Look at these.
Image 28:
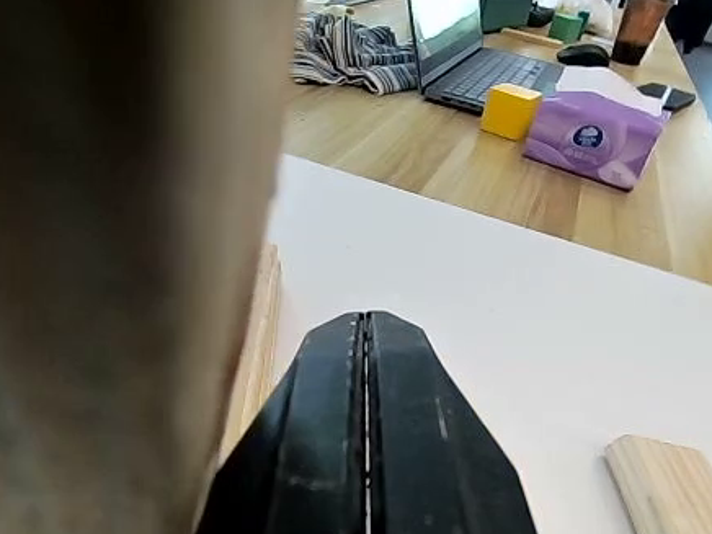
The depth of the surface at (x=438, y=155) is 556 mm.
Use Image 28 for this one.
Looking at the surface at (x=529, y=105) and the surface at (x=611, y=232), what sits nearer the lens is the surface at (x=611, y=232).
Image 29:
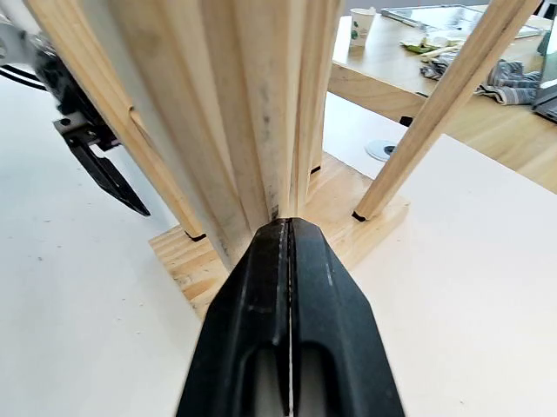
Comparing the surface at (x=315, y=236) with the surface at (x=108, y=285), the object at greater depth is the surface at (x=108, y=285).
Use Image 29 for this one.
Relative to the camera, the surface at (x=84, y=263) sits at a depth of 259 mm.
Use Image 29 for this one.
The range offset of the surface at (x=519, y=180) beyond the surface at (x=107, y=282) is 147 mm.
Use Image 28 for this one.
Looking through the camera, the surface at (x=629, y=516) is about 207 mm away.
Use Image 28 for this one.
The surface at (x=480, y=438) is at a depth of 65 mm.
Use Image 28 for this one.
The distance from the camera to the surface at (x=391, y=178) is 496 mm.
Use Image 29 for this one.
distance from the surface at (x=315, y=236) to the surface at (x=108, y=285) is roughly 247 mm
